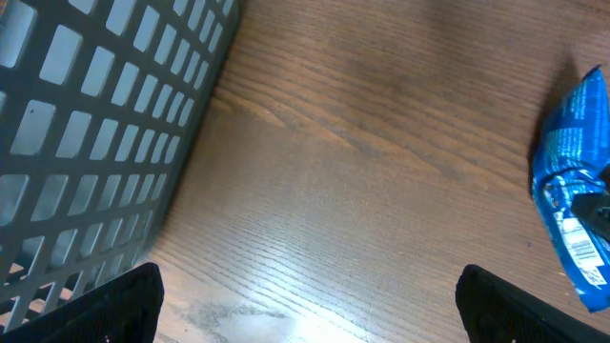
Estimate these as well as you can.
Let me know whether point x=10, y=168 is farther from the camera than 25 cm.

Nope.

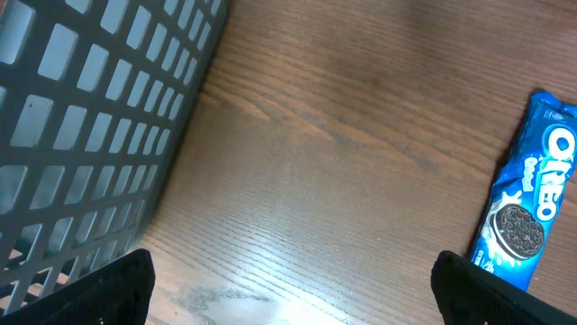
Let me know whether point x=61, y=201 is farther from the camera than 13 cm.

Yep.

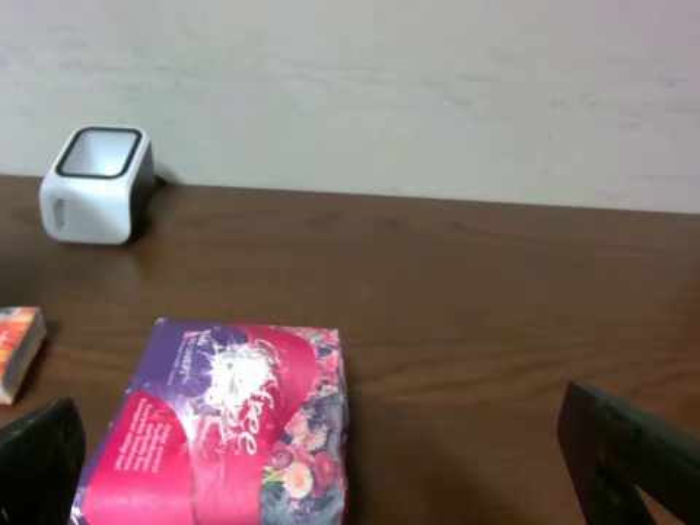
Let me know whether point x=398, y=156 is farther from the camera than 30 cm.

Yep.

